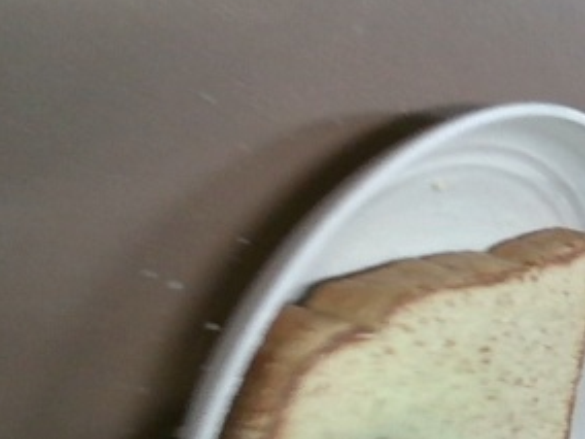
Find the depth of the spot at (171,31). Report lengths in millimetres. 171 millimetres.
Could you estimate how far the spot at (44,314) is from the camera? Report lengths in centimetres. 16.7 centimetres.
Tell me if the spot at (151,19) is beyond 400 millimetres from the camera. No.
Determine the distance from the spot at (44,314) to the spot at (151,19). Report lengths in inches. 2.4 inches.
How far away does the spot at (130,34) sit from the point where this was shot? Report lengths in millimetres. 166 millimetres.
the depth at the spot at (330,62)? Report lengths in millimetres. 195 millimetres.
